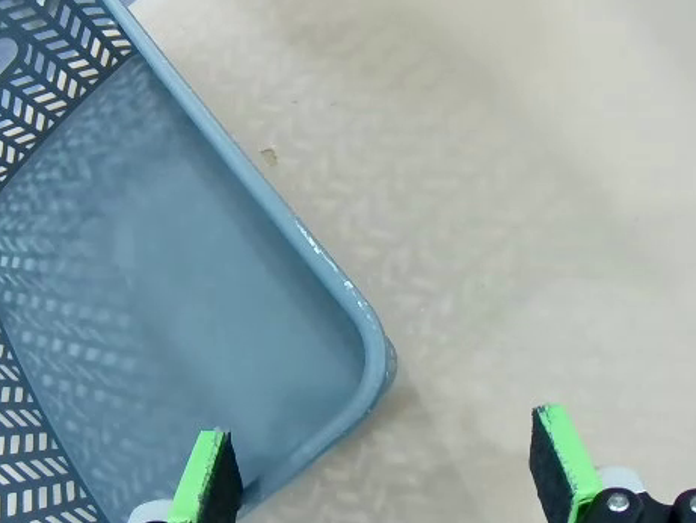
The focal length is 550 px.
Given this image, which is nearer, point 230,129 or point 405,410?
point 405,410

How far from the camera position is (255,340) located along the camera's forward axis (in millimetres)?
287

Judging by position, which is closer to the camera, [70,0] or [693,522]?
[693,522]

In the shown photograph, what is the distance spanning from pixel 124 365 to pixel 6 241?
140 millimetres

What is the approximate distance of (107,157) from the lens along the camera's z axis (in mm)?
330

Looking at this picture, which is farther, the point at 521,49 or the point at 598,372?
the point at 521,49

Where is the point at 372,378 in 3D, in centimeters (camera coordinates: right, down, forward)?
(0.7, 3.2, 14.6)

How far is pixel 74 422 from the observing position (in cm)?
30.0

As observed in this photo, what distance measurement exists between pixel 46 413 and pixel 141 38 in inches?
9.66

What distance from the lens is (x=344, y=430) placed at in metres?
0.147

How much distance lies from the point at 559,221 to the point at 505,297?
0.161 feet

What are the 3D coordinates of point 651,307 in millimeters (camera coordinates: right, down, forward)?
(154, 23, 248)

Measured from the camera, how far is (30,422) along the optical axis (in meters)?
0.288

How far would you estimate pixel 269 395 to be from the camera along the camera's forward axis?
0.919 feet

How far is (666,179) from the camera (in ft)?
0.847

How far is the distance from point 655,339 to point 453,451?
0.386ft

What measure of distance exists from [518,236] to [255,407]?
16.4cm

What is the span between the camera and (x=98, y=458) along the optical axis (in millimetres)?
292

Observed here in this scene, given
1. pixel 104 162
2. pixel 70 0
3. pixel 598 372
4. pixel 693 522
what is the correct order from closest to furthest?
1. pixel 693 522
2. pixel 598 372
3. pixel 70 0
4. pixel 104 162

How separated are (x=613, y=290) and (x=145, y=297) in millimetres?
258

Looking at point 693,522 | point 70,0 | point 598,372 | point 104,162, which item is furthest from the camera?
point 104,162

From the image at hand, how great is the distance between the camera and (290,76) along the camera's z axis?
317 millimetres

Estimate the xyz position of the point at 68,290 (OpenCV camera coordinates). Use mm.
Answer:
(-178, 19, 317)
